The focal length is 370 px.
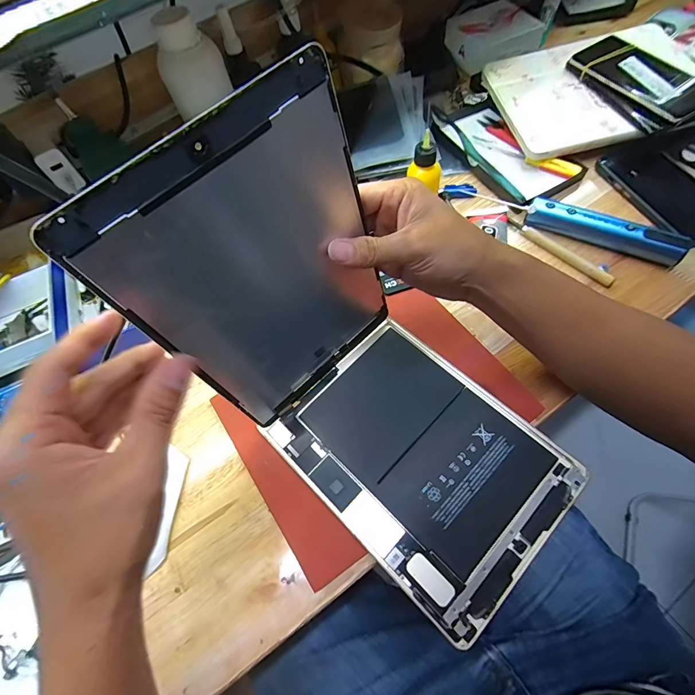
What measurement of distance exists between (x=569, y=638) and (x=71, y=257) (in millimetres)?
508

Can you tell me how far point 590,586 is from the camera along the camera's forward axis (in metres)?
0.38

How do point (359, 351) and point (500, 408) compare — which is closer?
point (500, 408)

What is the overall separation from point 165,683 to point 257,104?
1.292 ft

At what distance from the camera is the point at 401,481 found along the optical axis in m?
0.31

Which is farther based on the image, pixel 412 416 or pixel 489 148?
pixel 489 148

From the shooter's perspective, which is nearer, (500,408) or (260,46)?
(500,408)

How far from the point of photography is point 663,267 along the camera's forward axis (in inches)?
15.11

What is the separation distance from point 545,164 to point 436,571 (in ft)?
1.52

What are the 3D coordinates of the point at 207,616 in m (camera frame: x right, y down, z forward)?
(-0.111, 0.212, 0.292)

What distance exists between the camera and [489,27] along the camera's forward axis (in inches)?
21.27

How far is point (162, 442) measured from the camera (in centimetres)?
18.3

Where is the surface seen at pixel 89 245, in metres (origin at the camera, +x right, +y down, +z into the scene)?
(-0.117, -0.046, 0.167)

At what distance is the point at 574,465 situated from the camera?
30.2cm

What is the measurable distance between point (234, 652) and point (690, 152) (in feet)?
2.30

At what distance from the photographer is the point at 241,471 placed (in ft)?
1.11

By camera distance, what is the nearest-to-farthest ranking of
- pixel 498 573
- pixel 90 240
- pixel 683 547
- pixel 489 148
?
pixel 90 240 → pixel 498 573 → pixel 489 148 → pixel 683 547

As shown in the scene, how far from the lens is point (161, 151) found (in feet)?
0.55

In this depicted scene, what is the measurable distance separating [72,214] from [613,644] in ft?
1.78

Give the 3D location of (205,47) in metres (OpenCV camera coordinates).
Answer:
(-0.157, -0.333, 0.411)

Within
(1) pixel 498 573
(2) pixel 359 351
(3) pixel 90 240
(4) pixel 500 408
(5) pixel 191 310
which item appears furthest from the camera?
(2) pixel 359 351

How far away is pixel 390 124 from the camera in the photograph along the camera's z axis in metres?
0.47

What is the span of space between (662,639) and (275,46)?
2.705ft
